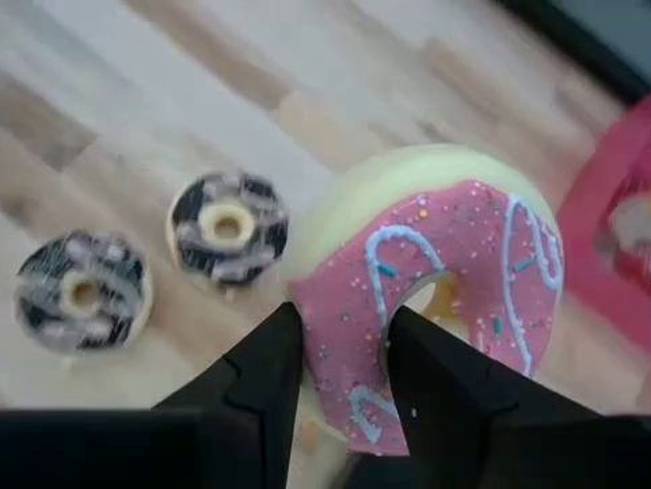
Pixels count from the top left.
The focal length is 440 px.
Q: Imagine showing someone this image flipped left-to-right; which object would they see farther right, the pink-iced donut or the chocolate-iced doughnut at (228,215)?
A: The chocolate-iced doughnut.
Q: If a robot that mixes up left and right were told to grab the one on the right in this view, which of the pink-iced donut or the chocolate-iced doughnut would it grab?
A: The chocolate-iced doughnut.
